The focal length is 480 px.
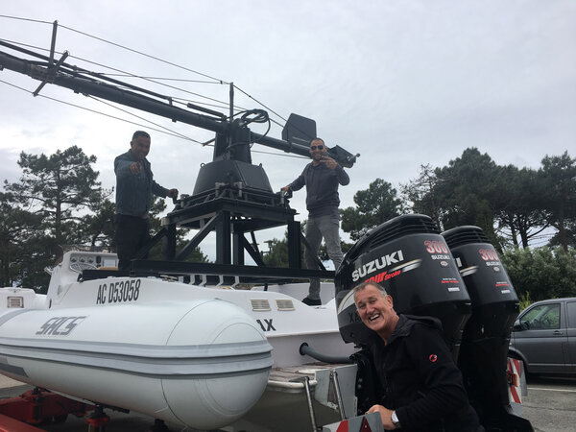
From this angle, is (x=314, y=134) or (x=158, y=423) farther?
(x=314, y=134)

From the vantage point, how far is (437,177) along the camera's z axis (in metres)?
42.1

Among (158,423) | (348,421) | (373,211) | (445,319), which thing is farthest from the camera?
(373,211)

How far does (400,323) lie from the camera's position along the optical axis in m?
2.29

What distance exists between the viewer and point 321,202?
17.4 ft

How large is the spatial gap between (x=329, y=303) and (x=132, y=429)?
2.80 metres

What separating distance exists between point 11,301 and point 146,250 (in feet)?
14.1

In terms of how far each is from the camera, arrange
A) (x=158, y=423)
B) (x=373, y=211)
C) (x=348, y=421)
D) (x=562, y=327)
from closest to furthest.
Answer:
(x=348, y=421) → (x=158, y=423) → (x=562, y=327) → (x=373, y=211)

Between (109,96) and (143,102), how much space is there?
441mm

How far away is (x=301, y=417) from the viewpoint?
10.3 feet

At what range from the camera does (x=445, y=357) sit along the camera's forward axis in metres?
2.10

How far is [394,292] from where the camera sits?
8.86 ft

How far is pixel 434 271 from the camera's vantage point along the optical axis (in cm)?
266

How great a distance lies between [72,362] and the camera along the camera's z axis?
3176mm

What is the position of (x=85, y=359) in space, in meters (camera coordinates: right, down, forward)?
(-1.28, 0.91, 3.05)

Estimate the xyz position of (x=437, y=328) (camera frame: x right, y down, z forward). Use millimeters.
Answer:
(713, 539, 2295)

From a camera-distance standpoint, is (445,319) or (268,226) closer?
(445,319)

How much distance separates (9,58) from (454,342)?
5.63 metres

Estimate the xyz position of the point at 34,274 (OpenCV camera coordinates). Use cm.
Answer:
(-1477, 338, 2795)

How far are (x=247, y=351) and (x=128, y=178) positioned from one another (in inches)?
120

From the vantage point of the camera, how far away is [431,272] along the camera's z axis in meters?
2.66

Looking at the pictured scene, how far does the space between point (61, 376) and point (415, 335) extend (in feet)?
8.21
